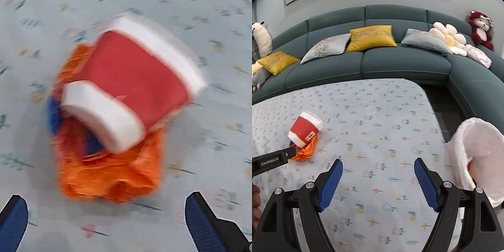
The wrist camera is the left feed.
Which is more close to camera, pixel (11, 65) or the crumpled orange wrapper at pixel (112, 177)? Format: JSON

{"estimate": "crumpled orange wrapper at pixel (112, 177)"}

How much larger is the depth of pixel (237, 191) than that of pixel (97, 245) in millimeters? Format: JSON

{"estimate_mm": 40}

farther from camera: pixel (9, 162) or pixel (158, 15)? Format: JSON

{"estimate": "pixel (158, 15)"}

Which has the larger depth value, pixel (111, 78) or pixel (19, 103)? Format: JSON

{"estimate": "pixel (19, 103)"}

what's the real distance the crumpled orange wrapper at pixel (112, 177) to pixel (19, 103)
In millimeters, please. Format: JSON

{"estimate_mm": 94}

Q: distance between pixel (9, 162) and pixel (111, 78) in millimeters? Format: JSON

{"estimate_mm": 93}

